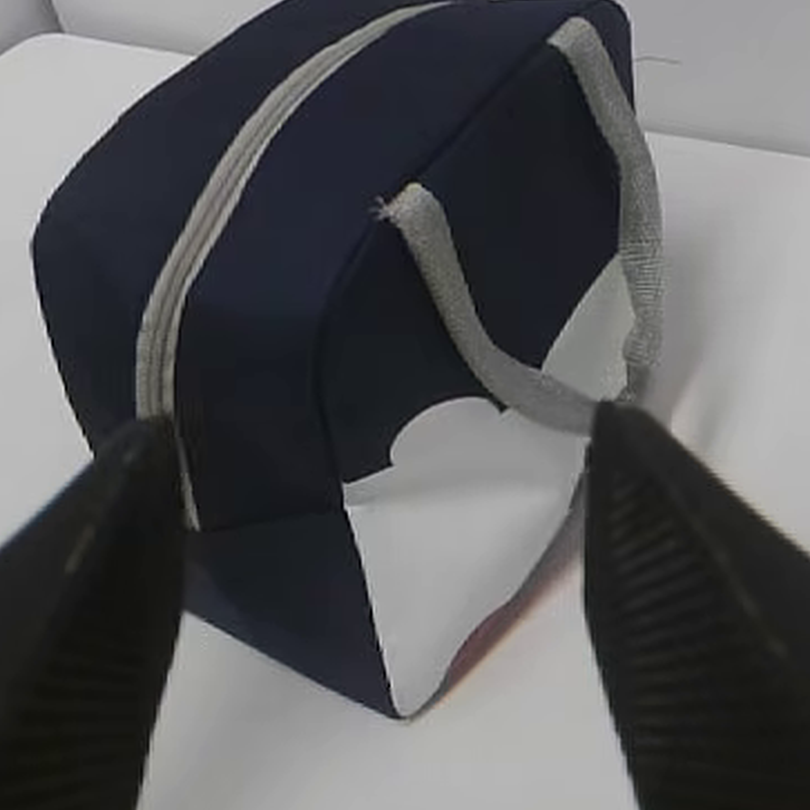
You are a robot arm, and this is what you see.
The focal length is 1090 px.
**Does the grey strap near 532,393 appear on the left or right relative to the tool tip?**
right

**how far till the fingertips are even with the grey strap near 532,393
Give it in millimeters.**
about 201 millimeters

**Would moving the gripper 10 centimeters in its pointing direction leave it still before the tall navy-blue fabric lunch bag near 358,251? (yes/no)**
yes

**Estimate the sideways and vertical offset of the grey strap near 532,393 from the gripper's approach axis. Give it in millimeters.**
52 millimeters to the right, 114 millimeters down

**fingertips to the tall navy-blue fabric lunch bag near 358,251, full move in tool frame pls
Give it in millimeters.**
3 millimeters to the left, 57 millimeters down, 189 millimeters forward

